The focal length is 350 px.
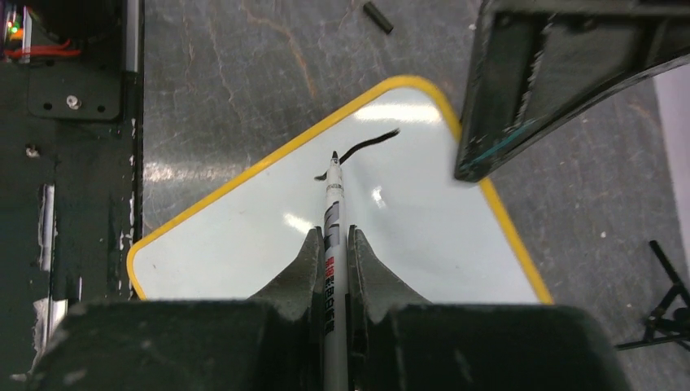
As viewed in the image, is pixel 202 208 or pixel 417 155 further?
pixel 202 208

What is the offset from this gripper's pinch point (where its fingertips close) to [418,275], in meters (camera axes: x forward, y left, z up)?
(0.054, -0.045, -0.029)

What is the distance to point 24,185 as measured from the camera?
0.293 metres

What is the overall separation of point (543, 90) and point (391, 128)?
0.242ft

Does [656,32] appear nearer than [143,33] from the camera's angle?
Yes

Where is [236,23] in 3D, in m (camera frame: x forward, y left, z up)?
(0.368, 0.112, 0.182)

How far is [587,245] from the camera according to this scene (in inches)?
17.91

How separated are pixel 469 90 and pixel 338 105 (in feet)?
0.786

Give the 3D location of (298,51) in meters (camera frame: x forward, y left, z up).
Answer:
(0.382, 0.049, 0.158)

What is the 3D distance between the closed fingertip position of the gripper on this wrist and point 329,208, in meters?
0.013

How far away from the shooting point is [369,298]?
7.5 cm

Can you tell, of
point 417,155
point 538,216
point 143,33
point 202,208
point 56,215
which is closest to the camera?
point 417,155

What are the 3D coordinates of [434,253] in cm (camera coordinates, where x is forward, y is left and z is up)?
(19.8, -5.2, -3.2)

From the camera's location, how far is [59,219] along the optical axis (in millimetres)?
299

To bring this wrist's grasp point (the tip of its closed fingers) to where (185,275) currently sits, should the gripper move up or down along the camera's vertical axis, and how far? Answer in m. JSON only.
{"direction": "down", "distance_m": 0.043}

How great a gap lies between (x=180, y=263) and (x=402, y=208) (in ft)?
0.578

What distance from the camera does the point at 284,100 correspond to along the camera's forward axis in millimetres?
370

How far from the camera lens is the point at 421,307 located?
34mm

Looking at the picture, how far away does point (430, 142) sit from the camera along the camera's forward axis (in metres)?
0.187

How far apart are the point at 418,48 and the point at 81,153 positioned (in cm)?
37.2

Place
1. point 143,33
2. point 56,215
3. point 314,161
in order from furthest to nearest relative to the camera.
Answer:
point 143,33
point 56,215
point 314,161

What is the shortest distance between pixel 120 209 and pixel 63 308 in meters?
0.091

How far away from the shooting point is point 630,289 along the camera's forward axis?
0.465m

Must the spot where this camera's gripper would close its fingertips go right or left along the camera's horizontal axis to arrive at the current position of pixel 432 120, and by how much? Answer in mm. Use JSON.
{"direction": "right", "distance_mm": 48}

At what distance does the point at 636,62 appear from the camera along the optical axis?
0.136 m

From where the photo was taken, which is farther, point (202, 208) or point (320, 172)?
point (202, 208)

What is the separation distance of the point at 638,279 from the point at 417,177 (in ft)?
1.541
